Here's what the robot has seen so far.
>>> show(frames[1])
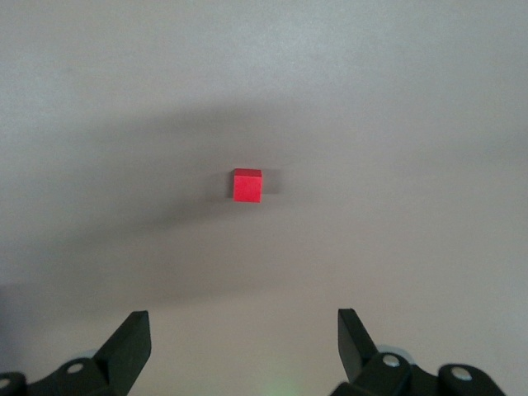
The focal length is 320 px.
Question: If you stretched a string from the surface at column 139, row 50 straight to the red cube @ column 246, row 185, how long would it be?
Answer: I get 20.4 centimetres.

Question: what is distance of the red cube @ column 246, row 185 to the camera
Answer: Close to 40.2 centimetres.

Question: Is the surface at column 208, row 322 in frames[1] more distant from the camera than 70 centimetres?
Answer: no

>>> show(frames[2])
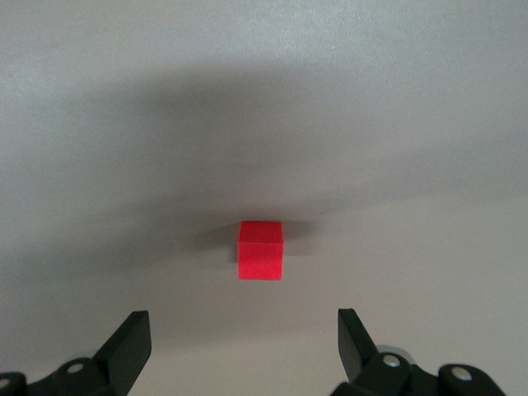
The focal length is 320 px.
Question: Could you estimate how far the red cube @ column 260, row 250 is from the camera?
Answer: The red cube @ column 260, row 250 sits about 24.4 centimetres away.

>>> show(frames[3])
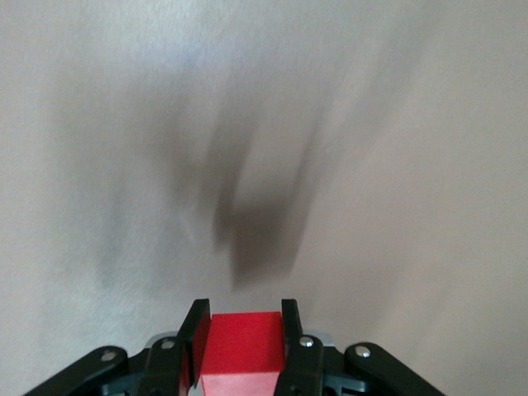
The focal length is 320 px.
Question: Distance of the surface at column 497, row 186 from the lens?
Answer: Its depth is about 20.9 centimetres.

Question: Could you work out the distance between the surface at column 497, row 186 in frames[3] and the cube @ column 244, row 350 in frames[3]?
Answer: They're about 19.2 centimetres apart.

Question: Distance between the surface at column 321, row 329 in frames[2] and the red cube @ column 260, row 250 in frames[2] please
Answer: Roughly 13.4 centimetres.

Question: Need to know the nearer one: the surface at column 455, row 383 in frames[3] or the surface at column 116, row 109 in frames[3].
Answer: The surface at column 116, row 109 in frames[3] is closer.

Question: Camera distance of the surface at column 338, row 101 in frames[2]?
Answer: Roughly 23.4 centimetres from the viewpoint.

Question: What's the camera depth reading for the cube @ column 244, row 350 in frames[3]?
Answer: The depth is 13.5 centimetres.

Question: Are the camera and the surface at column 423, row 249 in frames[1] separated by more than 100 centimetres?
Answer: no

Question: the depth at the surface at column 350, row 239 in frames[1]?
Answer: Around 47.5 centimetres.

